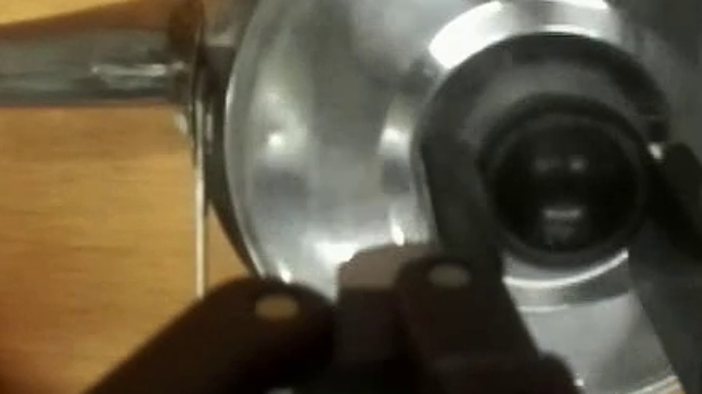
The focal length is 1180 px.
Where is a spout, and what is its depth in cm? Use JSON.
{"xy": [105, 55], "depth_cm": 18.7}
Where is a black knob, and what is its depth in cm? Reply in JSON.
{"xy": [561, 168], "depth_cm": 16.0}
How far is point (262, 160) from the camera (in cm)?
17.7
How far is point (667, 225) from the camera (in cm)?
16.0
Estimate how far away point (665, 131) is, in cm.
16.8
